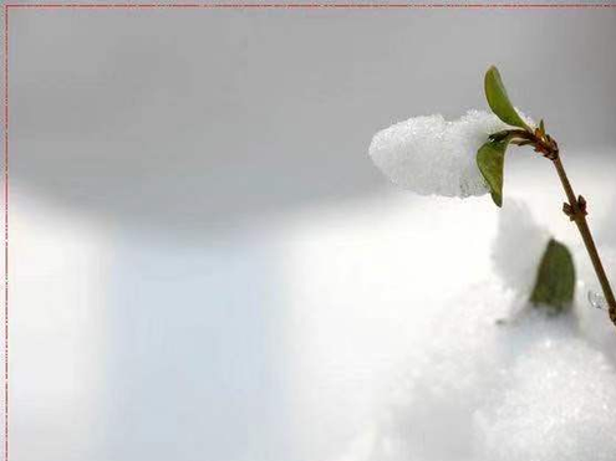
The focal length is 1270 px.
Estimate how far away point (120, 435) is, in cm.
49.7
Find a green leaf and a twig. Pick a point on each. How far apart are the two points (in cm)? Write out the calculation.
Green leaf: pixel (555, 278), depth ≈ 41.6 cm
Twig: pixel (614, 308), depth ≈ 33.5 cm
Gap across the image ≈ 0.9 cm
Depth gap = 41.6 - 33.5 = 8.1 cm
Total distance = sqrt(gap across the image^2 + depth gap^2) = sqrt(0.9^2 + 8.1^2) = 8.1 cm
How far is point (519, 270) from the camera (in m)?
0.43
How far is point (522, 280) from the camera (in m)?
0.43
